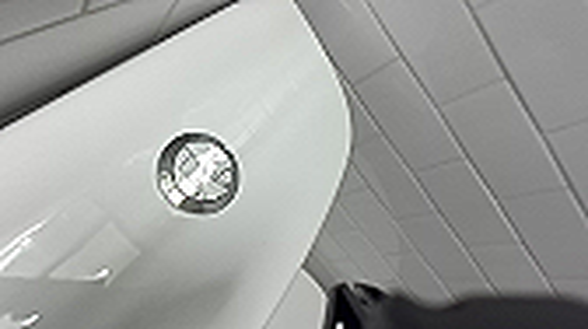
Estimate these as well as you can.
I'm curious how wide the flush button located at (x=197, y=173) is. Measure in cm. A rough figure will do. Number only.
5

